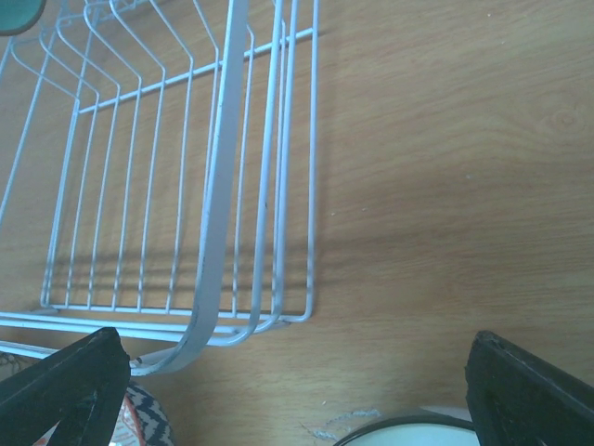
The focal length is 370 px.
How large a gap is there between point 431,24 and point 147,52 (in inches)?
10.92

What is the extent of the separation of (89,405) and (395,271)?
6.01 inches

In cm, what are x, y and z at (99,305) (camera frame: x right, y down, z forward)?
(-15.8, 6.9, 29.3)

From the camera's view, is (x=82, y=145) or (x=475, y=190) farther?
(x=82, y=145)

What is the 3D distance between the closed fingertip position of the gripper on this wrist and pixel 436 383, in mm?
111

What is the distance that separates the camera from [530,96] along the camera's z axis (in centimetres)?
18.8

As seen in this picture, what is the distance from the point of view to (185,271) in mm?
262

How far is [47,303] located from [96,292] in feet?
0.22

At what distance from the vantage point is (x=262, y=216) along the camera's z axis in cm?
23.8

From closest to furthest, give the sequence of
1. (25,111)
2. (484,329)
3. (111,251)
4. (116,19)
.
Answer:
(484,329) → (111,251) → (116,19) → (25,111)

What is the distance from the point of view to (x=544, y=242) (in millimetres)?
168

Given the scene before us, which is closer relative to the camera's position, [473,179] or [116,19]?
[473,179]

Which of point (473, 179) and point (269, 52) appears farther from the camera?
point (269, 52)

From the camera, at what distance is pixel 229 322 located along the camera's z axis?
232mm

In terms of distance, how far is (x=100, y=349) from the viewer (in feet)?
0.27

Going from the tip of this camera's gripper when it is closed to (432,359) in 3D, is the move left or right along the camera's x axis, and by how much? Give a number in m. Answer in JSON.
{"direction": "right", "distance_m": 0.066}

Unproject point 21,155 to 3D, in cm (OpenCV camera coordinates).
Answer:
(-32.5, -7.7, 43.0)

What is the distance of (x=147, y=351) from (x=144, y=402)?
6.6 cm

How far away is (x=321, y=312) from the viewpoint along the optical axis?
0.681ft

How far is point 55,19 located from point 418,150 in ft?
1.77

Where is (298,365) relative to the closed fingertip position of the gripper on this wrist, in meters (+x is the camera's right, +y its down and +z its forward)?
(0.002, 0.048, 0.110)

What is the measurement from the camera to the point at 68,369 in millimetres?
70

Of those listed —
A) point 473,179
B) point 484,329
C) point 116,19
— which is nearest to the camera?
point 484,329

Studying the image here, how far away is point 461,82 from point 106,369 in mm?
218

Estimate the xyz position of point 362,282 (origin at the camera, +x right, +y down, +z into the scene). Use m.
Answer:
(0.038, 0.034, 0.202)

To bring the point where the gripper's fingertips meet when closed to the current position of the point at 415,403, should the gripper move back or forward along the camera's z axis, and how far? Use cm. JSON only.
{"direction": "forward", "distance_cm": 7.9}

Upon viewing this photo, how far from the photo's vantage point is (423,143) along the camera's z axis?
208mm
